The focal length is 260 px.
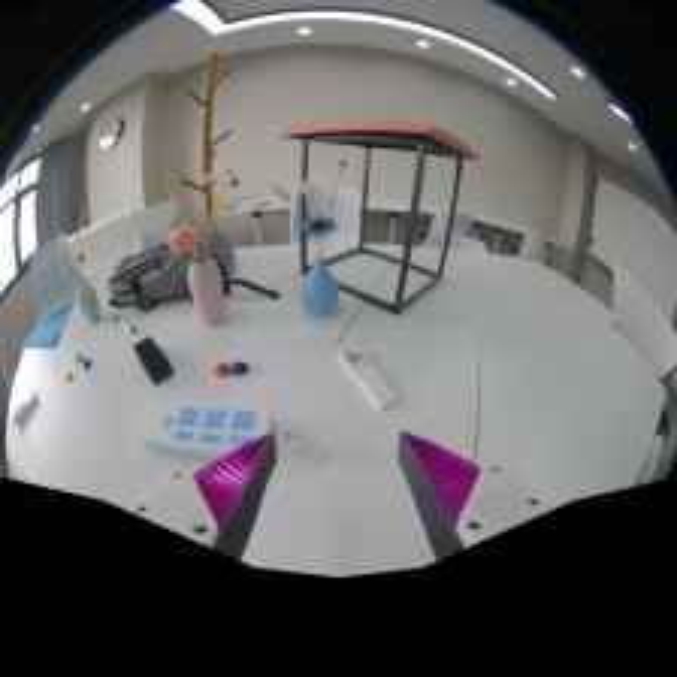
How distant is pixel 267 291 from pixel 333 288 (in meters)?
0.20

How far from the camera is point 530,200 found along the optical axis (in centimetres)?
247.3

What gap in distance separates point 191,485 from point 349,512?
259 mm

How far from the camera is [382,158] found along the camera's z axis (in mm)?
2254

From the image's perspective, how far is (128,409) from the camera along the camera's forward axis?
0.36m

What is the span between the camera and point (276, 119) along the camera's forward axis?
1891 millimetres

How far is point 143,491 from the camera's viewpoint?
24.7 centimetres

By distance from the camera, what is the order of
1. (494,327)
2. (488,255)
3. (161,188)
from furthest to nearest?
(161,188) → (488,255) → (494,327)

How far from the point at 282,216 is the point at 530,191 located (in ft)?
10.73

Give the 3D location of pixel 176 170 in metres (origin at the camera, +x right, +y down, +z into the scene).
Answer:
(-1.780, -1.830, 2.022)

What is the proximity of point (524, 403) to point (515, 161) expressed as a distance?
3.47 meters

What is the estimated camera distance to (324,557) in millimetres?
224

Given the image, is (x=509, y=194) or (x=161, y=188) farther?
(x=509, y=194)

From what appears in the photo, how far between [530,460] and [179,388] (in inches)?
24.94

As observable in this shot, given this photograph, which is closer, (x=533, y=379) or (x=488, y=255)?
(x=533, y=379)

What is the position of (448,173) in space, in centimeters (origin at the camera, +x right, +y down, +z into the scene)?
(122.8, -183.2, 234.8)

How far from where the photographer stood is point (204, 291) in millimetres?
527

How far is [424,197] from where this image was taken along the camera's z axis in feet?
8.32

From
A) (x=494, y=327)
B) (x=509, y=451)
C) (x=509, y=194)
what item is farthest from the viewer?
(x=509, y=194)

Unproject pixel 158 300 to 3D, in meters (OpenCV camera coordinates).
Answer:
(-0.554, -0.113, 0.668)

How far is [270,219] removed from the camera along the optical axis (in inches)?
104.75

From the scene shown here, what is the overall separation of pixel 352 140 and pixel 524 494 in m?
0.76

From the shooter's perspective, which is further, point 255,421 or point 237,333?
point 237,333
